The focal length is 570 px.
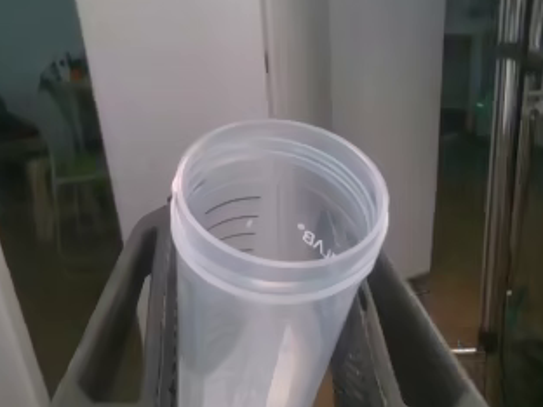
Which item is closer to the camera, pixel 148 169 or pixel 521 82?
pixel 521 82

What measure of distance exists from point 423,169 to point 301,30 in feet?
2.480

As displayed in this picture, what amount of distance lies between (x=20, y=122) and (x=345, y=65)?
7.748 ft

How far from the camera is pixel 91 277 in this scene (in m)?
2.319

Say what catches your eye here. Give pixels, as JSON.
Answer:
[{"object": "empty clear tube", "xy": [268, 352]}]

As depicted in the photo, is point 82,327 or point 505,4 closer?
point 505,4

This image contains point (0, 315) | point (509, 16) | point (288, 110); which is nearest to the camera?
point (509, 16)

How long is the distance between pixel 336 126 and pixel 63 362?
1177 mm

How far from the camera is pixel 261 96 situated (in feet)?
4.339

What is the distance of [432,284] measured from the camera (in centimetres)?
211.1

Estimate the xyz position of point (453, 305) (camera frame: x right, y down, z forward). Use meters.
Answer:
(0.612, 0.351, 1.985)

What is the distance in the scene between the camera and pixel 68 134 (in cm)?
296.5

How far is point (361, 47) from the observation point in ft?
5.653

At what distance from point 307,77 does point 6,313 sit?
980 mm

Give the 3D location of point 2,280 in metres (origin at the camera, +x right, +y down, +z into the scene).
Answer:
(-0.427, 0.122, 0.847)

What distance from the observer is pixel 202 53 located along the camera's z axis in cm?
122.9

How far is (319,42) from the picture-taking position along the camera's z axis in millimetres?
1583

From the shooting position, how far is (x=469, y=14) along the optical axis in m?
3.546
